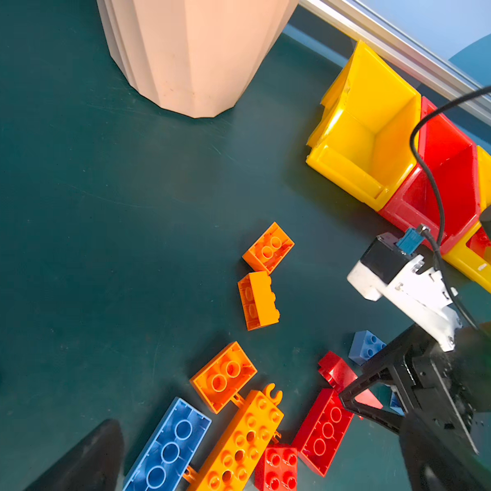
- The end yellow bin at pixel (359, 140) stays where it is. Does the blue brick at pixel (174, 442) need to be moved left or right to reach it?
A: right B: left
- A
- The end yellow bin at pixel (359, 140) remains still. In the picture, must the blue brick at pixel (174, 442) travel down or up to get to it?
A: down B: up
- B
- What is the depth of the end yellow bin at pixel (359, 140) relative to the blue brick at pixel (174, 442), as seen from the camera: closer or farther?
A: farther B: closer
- A
